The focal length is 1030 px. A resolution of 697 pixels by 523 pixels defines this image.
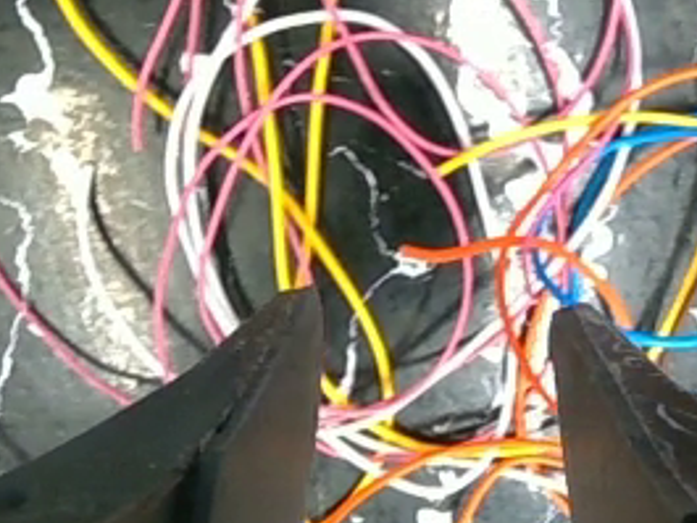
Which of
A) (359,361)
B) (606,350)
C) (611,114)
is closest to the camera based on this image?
(606,350)

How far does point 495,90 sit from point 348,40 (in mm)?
35

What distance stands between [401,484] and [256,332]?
0.310 feet

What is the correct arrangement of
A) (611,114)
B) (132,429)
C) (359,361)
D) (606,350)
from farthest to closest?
(359,361) → (611,114) → (606,350) → (132,429)

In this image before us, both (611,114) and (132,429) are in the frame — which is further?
(611,114)

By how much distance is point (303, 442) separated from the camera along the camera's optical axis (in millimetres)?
134

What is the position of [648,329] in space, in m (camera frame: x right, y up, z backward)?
(0.063, -0.014, -0.211)

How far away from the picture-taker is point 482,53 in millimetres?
198

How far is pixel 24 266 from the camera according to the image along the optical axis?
209 millimetres

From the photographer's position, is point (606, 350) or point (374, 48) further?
point (374, 48)

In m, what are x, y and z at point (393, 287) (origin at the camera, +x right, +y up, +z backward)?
(0.009, -0.005, -0.209)

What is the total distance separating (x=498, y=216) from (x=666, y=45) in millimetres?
48

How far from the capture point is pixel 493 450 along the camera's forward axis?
0.698ft

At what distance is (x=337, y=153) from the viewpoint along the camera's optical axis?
0.665 ft

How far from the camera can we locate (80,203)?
0.674 ft

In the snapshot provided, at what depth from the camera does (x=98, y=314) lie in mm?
211

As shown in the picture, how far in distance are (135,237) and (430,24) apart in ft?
0.234

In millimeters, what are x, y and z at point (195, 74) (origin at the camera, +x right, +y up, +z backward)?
(-28, 35, -193)

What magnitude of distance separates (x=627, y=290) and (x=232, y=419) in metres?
0.132

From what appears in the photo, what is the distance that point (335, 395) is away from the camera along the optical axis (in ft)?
0.683

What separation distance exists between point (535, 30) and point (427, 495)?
0.099 m

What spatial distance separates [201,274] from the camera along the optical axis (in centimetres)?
19.8

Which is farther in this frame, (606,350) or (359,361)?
(359,361)
